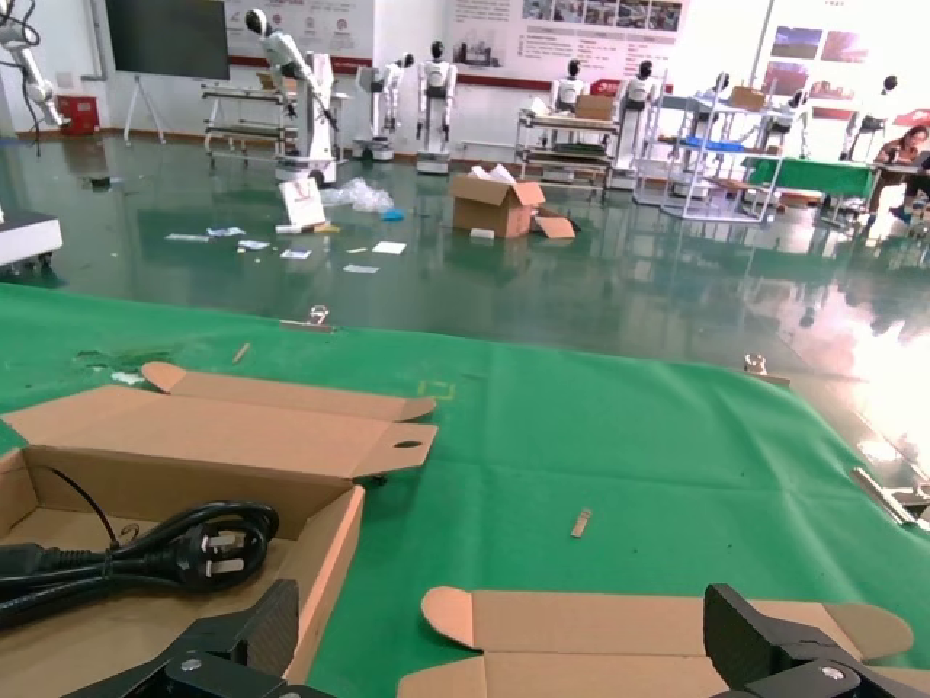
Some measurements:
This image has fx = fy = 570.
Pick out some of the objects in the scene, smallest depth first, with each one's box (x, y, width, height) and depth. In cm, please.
1. open cardboard box: [398, 587, 532, 111], 34.0 cm
2. black power cable: [0, 468, 279, 162], 34.4 cm
3. open cardboard box: [0, 364, 436, 333], 39.4 cm
4. white paper sheet: [372, 241, 35, 13], 370.6 cm
5. open cardboard box: [450, 173, 124, 65], 404.2 cm
6. clear plastic bag: [321, 177, 73, 37], 475.3 cm
7. white humanoid robot: [840, 76, 58, 84], 483.0 cm
8. white humanoid robot: [740, 90, 72, 69], 489.6 cm
9. white humanoid robot: [246, 9, 91, 176], 512.9 cm
10. white humanoid robot: [673, 73, 58, 126], 516.6 cm
11. white humanoid robot: [613, 60, 44, 129], 529.5 cm
12. black display screen: [106, 0, 124, 80], 537.0 cm
13. red box: [57, 96, 43, 39], 542.6 cm
14. white humanoid robot: [542, 58, 48, 125], 544.1 cm
15. white humanoid robot: [417, 41, 41, 133], 557.9 cm
16. white humanoid robot: [353, 52, 61, 109], 573.2 cm

